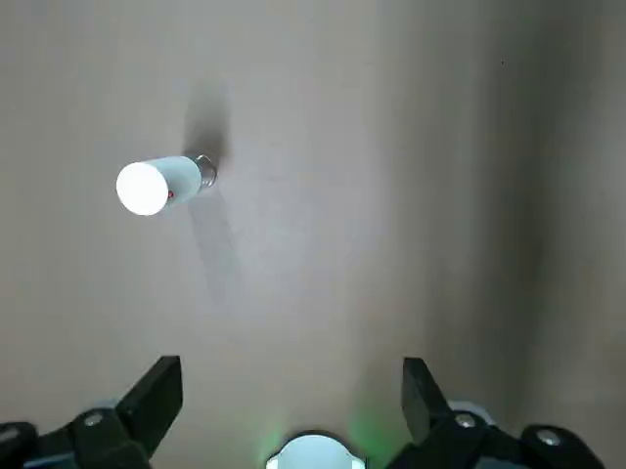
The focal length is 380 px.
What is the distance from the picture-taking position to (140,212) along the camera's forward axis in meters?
0.423

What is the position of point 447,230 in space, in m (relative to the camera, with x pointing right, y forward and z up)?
(0.208, 0.593, 0.015)

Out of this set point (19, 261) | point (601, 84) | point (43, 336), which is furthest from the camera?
point (43, 336)

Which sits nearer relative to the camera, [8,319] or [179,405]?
[179,405]

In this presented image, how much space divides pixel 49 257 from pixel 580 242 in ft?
2.843

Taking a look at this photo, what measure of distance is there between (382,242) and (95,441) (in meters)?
0.541

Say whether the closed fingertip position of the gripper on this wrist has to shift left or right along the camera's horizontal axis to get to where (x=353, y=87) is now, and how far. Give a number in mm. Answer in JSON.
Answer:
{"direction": "right", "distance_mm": 64}

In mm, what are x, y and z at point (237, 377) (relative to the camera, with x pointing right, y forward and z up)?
(-141, 689, -251)

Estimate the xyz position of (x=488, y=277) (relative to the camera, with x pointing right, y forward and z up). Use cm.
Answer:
(28.1, 61.2, -6.2)

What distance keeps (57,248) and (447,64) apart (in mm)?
678

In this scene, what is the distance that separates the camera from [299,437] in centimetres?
71.6

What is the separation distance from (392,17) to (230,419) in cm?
72.7

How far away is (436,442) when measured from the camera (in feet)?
0.290

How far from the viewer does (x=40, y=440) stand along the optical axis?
9.8cm

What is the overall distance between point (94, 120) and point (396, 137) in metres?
0.454

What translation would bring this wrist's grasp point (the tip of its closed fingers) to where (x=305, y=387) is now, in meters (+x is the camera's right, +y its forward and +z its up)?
(-0.008, 0.531, -0.218)

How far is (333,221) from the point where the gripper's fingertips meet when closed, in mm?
450

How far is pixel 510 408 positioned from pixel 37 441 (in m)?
0.764

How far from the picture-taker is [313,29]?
52.2cm

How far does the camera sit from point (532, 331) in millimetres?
635

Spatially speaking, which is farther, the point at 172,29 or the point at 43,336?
the point at 43,336

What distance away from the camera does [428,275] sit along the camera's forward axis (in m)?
0.616

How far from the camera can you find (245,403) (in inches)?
27.69

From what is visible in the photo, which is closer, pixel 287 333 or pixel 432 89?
pixel 432 89

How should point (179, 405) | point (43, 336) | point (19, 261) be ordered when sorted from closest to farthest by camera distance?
point (179, 405) < point (19, 261) < point (43, 336)

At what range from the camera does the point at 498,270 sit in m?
0.607

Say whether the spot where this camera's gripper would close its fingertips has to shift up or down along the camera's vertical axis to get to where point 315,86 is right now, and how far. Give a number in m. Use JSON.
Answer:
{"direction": "up", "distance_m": 0.271}
